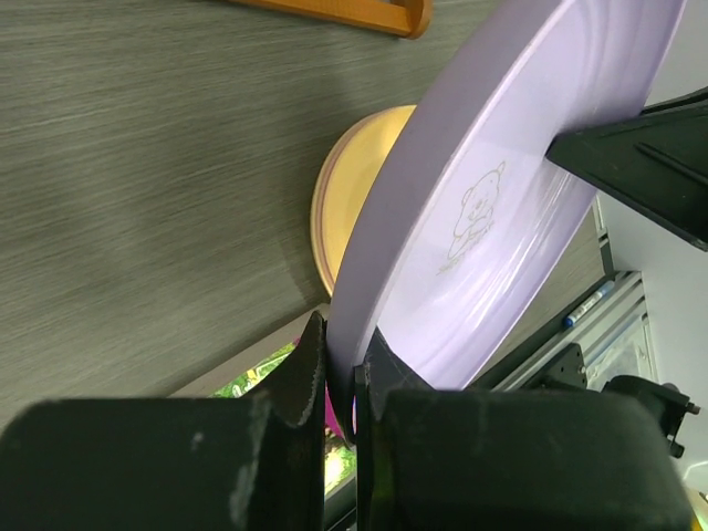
The camera sees the spot at 230,55 at a depth of 11.9 inches.
Comparing the spot at 651,116 and the spot at 39,277, the smaller distance from the camera belongs to the spot at 651,116.
Compared with the spot at 216,194, the spot at 329,72 is farther from the lens by 1.9 inches.
The distance between the camera and the spot at 575,277 comes out to 22.6 inches.
distance from the spot at 450,143 to the spot at 39,277 is roughly 10.1 inches
